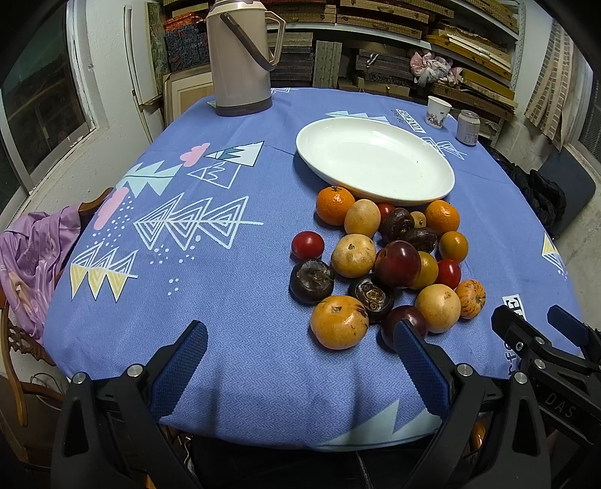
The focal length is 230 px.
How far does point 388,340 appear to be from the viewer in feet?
0.54

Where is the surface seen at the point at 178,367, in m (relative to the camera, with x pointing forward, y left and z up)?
(0.078, 0.051, -0.046)

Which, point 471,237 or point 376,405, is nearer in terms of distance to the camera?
point 376,405

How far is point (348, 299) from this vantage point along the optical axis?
0.568 ft

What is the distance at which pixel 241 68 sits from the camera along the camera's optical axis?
39.6 centimetres

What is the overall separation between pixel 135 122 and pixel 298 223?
1.53 meters

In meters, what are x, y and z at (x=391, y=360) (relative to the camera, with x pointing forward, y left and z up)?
(0.170, -0.076, -0.088)

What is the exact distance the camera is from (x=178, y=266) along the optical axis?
22.7 cm

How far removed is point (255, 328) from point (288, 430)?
9.1 centimetres

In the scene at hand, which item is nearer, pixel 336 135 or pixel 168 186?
pixel 168 186

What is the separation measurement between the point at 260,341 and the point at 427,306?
146mm

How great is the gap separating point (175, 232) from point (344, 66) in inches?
75.74

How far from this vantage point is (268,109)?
0.51 meters

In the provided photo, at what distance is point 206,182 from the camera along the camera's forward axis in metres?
0.32

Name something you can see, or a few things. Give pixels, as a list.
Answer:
- window [33, 112]

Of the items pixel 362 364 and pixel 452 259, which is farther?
pixel 452 259

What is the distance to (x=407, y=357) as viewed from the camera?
0.09m

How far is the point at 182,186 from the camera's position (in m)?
0.31
